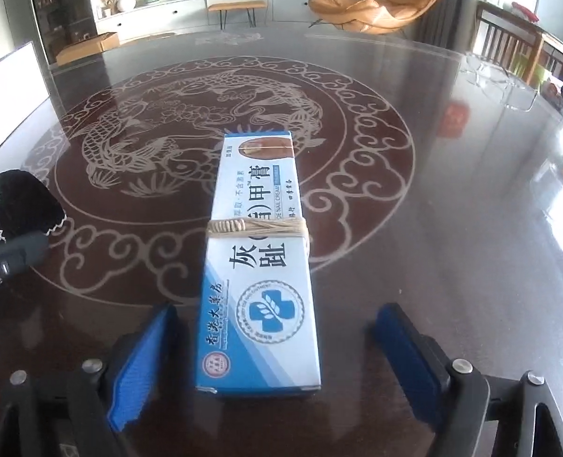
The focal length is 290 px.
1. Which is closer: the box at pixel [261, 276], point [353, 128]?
the box at pixel [261, 276]
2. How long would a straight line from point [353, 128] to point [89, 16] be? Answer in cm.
around 329.2 centimetres
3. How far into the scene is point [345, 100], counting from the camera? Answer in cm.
around 24.7 centimetres
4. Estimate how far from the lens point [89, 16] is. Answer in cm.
around 184.7 centimetres
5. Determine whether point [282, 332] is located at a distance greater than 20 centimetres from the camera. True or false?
false
